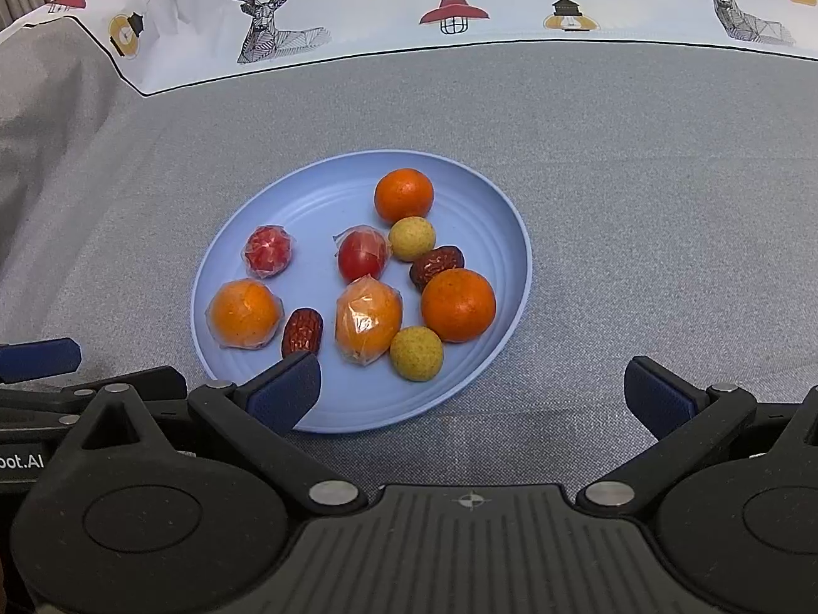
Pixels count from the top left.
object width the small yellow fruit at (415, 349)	2.6 cm
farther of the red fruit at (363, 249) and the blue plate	the blue plate
